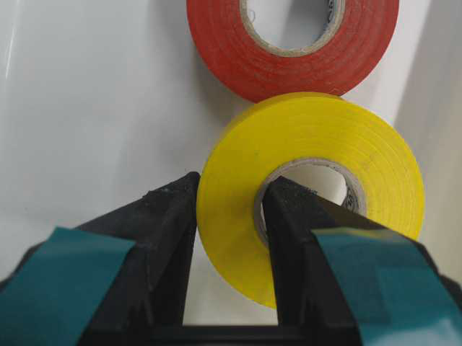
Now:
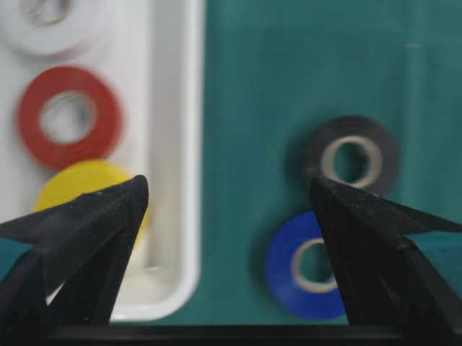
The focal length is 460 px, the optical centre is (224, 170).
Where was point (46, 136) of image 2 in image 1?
[248, 28]
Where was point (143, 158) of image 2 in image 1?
[391, 111]
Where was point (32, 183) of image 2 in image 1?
[182, 104]
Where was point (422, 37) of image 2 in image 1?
out of view
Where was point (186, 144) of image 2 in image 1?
out of view
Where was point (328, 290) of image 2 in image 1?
out of view
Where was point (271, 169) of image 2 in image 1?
out of view
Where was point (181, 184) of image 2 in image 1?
out of view
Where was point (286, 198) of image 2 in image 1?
out of view
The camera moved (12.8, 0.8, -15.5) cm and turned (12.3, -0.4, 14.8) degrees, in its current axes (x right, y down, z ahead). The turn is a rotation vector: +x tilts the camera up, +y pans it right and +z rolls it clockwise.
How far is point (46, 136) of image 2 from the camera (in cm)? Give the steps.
In image 1: (248, 28)
Lens distortion: small
Corrected for the turn = (248, 28) rotated by (-12.3, 0.4, -14.8) degrees = (227, 128)
Shift in x = 227 - 46 = 181 px
Pixels from centre = 227 - 224 = 3 px
Depth = (focal length · move right - pixels from centre · move ahead) / shift = (460 · 12.8 - 3 · (-15.5)) / 181 = (5888 - (-46.5)) / 181 = 5934.5 / 181 = 32.8 cm
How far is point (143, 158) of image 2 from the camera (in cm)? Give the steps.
In image 1: (391, 111)
Lens distortion: small
Corrected for the turn = (391, 111) rotated by (-12.3, 0.4, -14.8) degrees = (384, 168)
Shift in x = 384 - 143 = 241 px
Pixels from centre = 384 - 224 = 160 px
Depth = (focal length · move right - pixels from centre · move ahead) / shift = (460 · 12.8 - 160 · (-15.5)) / 241 = (5888 - (-2480)) / 241 = 8368 / 241 = 34.7 cm
